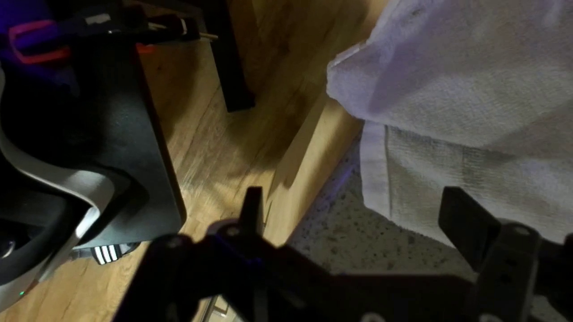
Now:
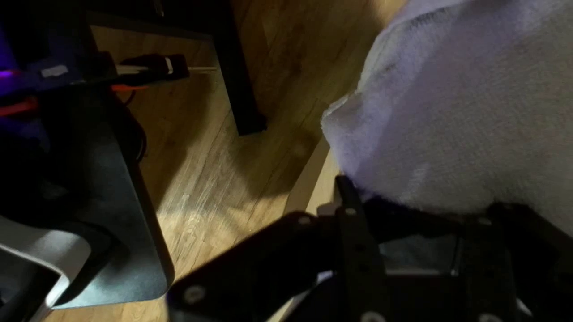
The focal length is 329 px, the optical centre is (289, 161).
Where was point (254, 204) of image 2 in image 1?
[240, 180]
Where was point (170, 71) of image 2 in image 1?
[184, 32]
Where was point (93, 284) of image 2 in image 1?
[111, 225]
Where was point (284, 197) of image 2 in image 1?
[271, 173]
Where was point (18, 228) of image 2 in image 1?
[50, 167]
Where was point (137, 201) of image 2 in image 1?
[157, 146]
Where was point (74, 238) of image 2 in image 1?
[101, 177]
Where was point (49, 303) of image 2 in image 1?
[79, 234]
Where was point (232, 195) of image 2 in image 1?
[219, 171]
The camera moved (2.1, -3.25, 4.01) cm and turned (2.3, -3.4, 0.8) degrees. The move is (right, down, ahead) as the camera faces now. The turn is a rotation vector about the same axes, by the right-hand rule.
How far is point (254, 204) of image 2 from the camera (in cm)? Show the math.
Same point in image 1: (240, 180)
Lens distortion: small
With the camera's turn undone = (240, 180) rotated by (-2.3, 3.4, -0.8) degrees = (260, 194)
Disparity in y = 194 − 204 = -10 px
Pixels from centre = 194 − 161 = 33 px
Depth = (focal length × move down − pixels from centre × move ahead) / disparity = (329 × (-3.25) − 33 × 4.01) / (-10) = (-1069.25 − 132.33) / (-10) = -1201.58 / (-10) = 120.2 cm
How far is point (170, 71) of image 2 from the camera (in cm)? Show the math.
Same point in image 1: (184, 32)
Lens distortion: small
With the camera's turn undone = (184, 32) rotated by (-2.3, 3.4, -0.8) degrees = (205, 50)
Disparity in x = 205 − 170 = 35 px
Pixels from centre = 205 − 289 = -84 px
Depth = (focal length × move right − pixels from centre × move ahead) / disparity = (329 × 2.1 − (-84) × 4.01) / 35 = (690.9 − (-336.84)) / 35 = 1027.74 / 35 = 29.4 cm
